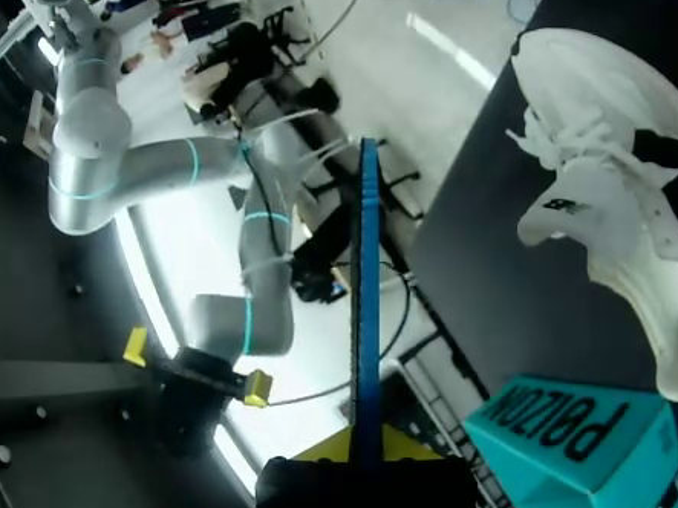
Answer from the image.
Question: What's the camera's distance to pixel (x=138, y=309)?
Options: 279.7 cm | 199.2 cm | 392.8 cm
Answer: 279.7 cm

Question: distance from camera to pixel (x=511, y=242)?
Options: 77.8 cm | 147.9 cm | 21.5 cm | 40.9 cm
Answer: 40.9 cm

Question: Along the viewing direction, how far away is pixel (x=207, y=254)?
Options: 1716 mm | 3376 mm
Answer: 3376 mm

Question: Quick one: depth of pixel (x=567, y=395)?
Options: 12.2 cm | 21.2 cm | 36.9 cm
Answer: 36.9 cm

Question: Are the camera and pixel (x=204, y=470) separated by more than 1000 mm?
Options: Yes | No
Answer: Yes

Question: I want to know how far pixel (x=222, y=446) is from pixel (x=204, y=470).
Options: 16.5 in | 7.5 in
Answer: 16.5 in

